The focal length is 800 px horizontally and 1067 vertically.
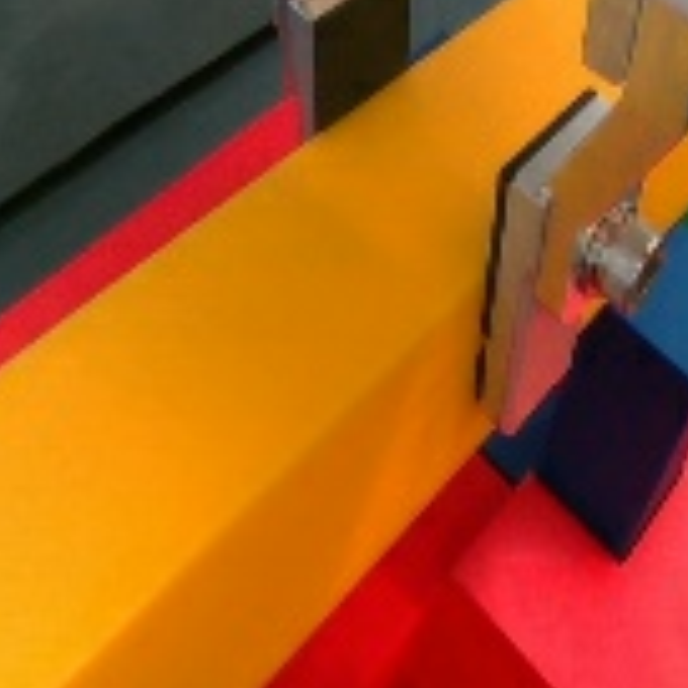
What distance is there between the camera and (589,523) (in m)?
0.207

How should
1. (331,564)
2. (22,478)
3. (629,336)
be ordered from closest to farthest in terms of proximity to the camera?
(22,478), (331,564), (629,336)

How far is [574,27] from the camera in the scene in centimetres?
15.8

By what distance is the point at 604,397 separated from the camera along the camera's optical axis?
0.609 feet

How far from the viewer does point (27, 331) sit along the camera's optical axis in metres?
0.235

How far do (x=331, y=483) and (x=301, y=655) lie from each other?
0.102 m

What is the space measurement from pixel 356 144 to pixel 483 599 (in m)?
0.102

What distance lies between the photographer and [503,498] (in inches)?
8.85

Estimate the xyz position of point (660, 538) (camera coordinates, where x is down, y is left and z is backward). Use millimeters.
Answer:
(40, -86, -208)

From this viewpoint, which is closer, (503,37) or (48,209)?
(503,37)

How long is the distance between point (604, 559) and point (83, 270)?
0.545ft

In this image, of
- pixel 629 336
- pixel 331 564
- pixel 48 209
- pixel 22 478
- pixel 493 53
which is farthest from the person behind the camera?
pixel 48 209

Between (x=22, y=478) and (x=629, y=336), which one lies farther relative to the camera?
(x=629, y=336)

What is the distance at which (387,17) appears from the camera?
140mm

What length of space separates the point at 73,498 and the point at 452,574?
0.126m

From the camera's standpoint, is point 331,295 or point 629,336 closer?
point 331,295

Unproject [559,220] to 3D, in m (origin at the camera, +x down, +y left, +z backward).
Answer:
(-0.012, -0.029, -0.107)

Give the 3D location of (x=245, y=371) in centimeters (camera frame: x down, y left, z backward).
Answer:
(0.3, 1.3, -10.8)

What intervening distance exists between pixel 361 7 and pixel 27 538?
0.082 metres

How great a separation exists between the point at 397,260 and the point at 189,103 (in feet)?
0.907

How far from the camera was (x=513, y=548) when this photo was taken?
0.206 m

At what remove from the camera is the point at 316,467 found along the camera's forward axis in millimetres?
105

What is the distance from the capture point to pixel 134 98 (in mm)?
358
